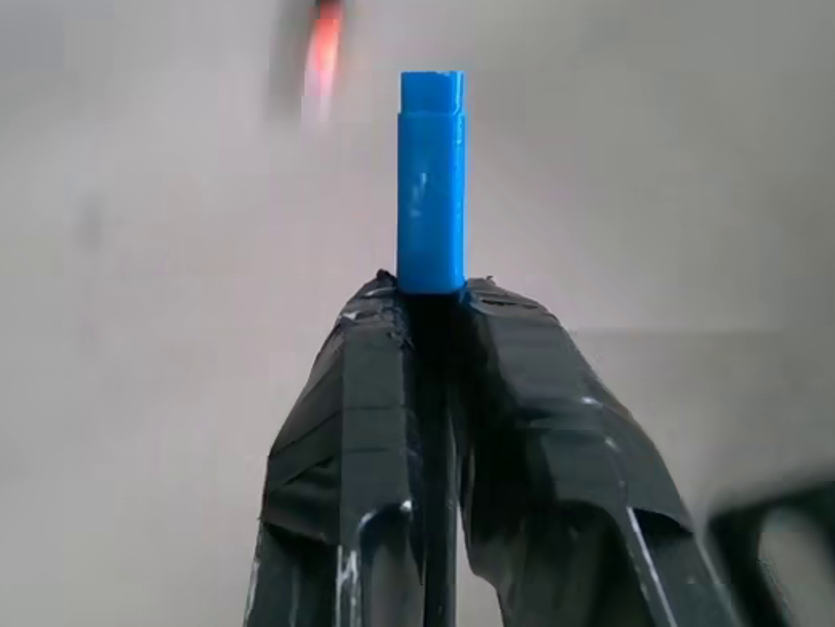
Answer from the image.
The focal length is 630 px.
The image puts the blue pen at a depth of 9 centimetres.
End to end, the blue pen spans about 3 centimetres.
